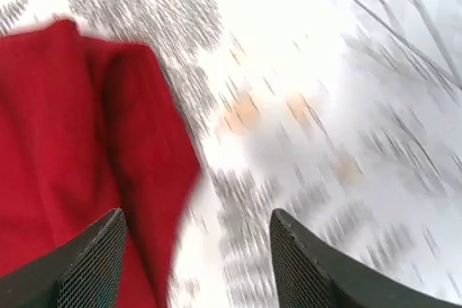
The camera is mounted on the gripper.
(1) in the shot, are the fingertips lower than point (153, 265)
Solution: No.
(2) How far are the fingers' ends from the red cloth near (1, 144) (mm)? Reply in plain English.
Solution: Distance from the fingertips to the red cloth near (1, 144): 137 mm.
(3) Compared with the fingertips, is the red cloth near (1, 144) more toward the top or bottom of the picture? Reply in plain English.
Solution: The red cloth near (1, 144) is nearer the top of the picture than the fingertips.
